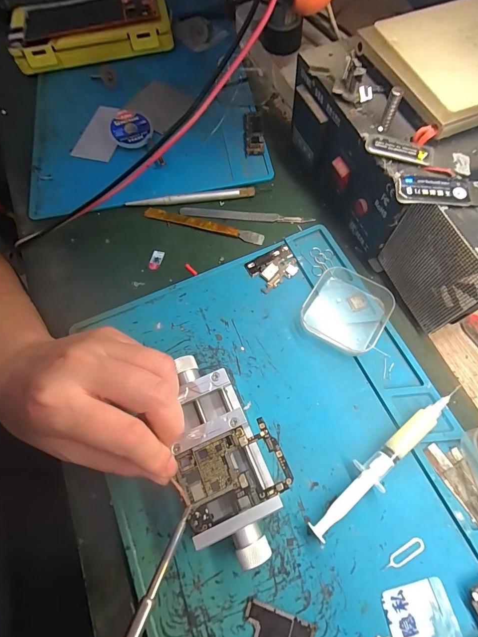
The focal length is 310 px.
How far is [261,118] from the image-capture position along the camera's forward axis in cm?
36.1

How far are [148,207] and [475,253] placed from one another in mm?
279

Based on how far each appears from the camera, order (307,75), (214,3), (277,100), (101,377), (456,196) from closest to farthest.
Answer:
1. (101,377)
2. (456,196)
3. (307,75)
4. (277,100)
5. (214,3)

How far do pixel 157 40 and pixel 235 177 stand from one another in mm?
223

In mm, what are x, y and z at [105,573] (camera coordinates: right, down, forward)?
(-89, 170, 204)

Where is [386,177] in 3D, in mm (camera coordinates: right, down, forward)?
(101, -96, 217)

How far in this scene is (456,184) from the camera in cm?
19.6

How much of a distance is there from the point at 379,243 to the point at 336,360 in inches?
4.08

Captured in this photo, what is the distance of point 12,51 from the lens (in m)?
0.397

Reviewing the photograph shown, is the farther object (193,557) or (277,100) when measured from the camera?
(277,100)

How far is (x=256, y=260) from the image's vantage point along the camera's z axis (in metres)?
0.289

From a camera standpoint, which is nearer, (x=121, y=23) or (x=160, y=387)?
(x=160, y=387)

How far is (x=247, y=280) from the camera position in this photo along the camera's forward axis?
0.284 meters

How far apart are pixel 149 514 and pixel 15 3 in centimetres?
62.2

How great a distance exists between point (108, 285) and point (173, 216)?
0.091 m

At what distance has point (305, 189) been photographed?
32.7 cm

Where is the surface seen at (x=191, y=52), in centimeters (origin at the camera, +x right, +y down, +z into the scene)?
(-5.8, -32.8, 41.4)

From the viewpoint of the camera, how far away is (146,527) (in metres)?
0.210

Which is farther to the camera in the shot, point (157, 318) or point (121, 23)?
point (121, 23)

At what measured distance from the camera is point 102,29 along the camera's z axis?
1.267ft

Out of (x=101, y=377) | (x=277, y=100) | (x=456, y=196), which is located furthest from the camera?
(x=277, y=100)

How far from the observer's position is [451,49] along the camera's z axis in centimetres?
22.5

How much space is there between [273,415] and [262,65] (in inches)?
15.68
